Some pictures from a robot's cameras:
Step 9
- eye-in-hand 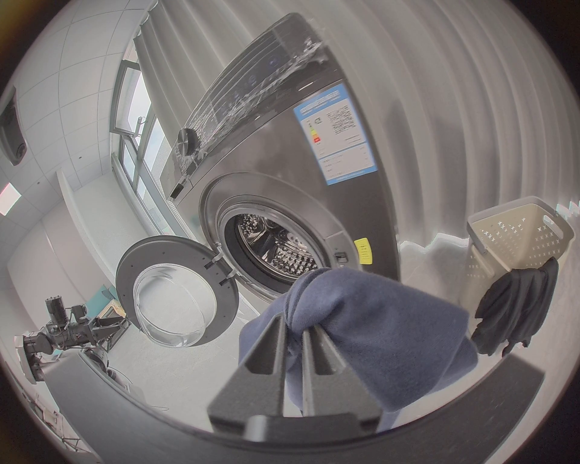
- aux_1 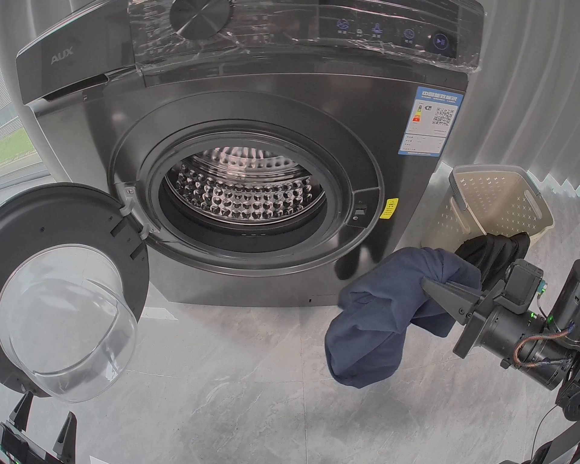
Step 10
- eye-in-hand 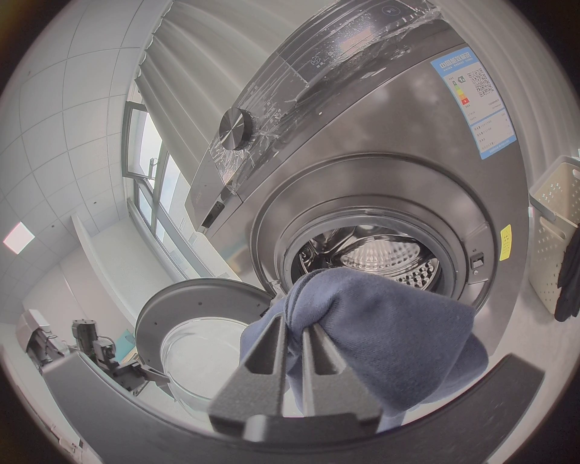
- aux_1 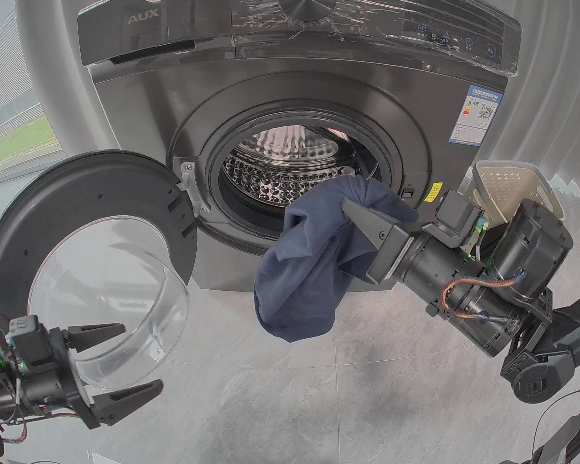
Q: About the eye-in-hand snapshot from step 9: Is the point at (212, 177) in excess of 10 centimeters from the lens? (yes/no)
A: Yes
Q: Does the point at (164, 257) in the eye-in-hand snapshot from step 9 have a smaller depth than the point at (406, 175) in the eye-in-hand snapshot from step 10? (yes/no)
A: No
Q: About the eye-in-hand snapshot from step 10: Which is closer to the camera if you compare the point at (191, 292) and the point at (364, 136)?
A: The point at (364, 136)
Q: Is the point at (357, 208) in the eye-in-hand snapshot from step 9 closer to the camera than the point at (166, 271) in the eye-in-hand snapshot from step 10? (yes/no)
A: Yes
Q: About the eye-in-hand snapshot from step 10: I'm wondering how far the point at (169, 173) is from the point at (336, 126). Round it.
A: 229 centimeters
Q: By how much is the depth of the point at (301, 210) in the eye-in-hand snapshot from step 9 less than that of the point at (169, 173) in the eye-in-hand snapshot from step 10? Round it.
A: 138 centimeters
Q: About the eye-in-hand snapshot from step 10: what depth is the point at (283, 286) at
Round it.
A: 35 centimeters
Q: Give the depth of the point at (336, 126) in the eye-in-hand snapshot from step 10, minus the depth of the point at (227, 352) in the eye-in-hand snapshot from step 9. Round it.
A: -54 centimeters
